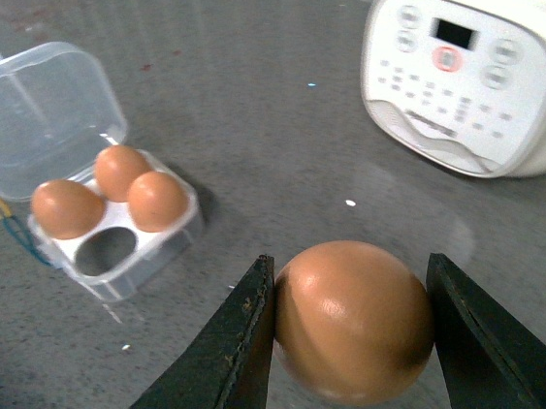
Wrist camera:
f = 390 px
Prompt: To slide the top egg near [119, 164] toward the centre of the photo, which side of it should I push, left or right?
Response: left

Prompt: For someone looking through this camera's viewfinder, is the top egg near [119, 164] on their left or right?
Response: left

Prompt: Which half of the photo could you skip when looking for the smooth brown egg near [68, 209], right or left?
Response: right

